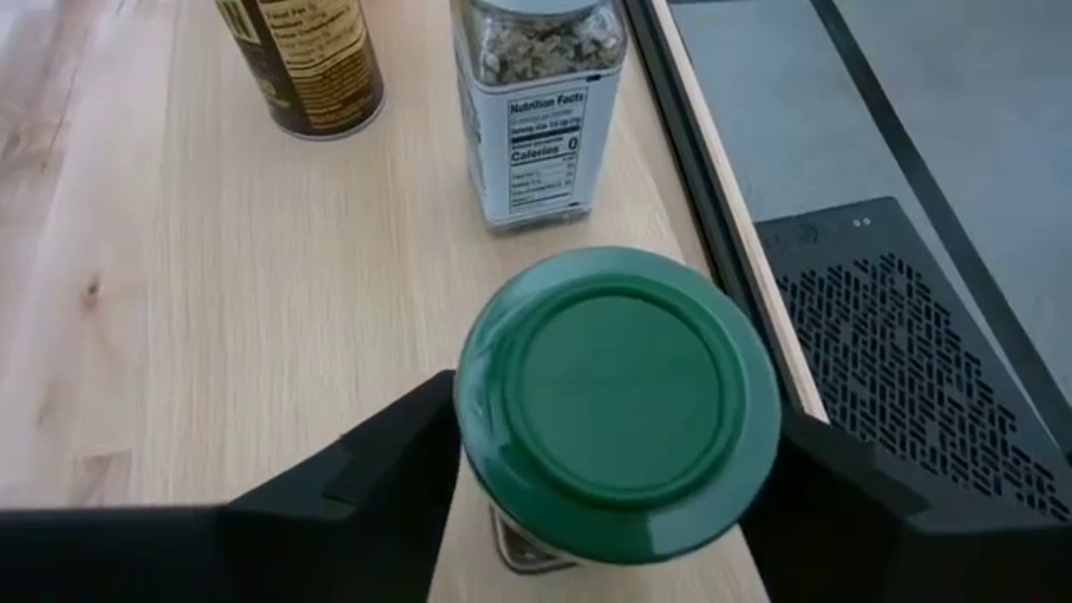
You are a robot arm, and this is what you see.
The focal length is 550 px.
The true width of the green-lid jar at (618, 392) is 4.3 cm.
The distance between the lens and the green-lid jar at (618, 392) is 7.2 cm.
